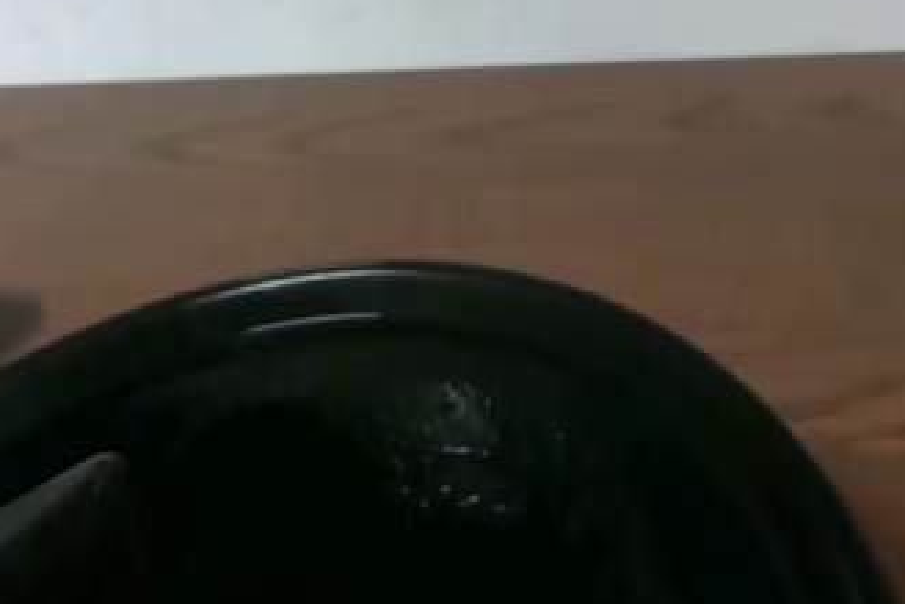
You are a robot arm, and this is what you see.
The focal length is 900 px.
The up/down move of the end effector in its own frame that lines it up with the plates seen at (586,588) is 6.4 inches down.
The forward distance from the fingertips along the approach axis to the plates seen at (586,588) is 5.2 inches.
